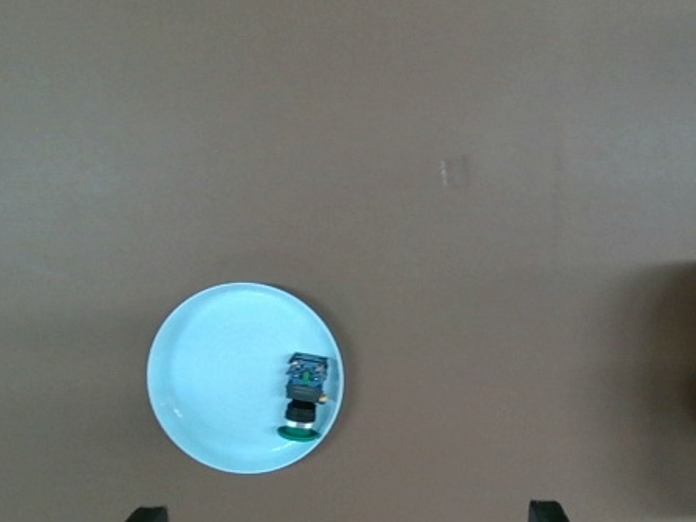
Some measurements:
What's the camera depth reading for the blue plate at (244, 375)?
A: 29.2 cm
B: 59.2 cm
B: 59.2 cm
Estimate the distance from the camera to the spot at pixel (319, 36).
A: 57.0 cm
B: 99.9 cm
A: 57.0 cm
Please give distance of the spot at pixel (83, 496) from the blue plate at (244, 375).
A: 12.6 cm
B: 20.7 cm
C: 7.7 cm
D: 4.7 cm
B: 20.7 cm
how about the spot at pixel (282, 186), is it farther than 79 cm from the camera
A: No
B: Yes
A: No
